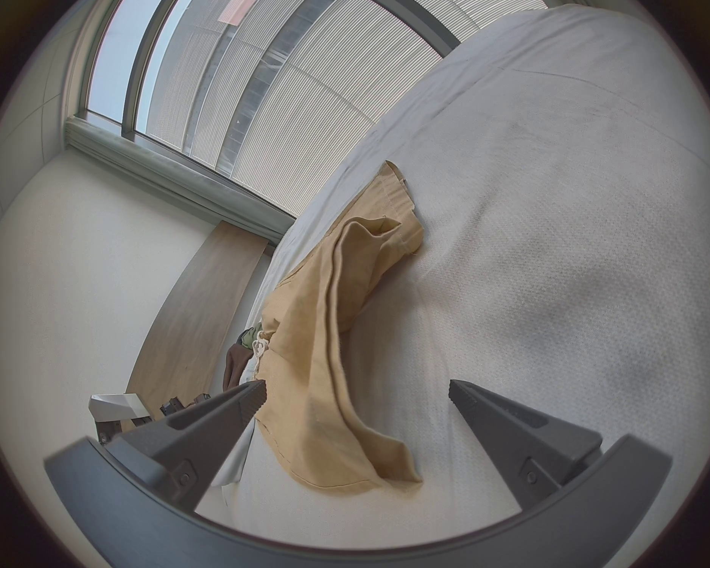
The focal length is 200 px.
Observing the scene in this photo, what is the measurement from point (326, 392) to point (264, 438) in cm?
33.5

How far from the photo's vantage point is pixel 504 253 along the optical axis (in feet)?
0.327

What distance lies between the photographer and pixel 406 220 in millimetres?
158

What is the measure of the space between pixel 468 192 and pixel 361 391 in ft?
0.632

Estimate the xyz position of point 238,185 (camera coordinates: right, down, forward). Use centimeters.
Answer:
(-83.1, -70.2, 118.2)

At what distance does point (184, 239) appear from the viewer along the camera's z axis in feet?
3.422

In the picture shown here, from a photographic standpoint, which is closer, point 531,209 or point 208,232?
point 531,209

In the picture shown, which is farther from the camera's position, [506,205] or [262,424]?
[262,424]

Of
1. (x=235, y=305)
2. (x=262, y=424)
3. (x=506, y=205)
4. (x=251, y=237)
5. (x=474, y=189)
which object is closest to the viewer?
(x=506, y=205)

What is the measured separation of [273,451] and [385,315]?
0.279 metres

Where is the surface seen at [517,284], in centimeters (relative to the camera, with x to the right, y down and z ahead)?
(8.8, 0.0, 8.7)

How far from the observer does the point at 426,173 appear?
214 mm

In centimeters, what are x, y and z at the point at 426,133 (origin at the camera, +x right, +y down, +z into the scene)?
(11.9, -25.0, 26.5)

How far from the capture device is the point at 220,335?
35.50 inches

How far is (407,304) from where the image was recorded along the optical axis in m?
0.153

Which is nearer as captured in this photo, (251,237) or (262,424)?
(262,424)

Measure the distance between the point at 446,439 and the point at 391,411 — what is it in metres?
0.045

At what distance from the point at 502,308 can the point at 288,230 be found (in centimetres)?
138.8

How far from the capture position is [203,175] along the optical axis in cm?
99.6

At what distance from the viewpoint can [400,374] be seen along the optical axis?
0.130 metres

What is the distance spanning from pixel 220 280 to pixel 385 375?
1.230m

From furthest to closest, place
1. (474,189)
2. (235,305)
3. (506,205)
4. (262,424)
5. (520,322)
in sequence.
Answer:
1. (235,305)
2. (262,424)
3. (474,189)
4. (506,205)
5. (520,322)

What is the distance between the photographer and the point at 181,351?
2.440 ft
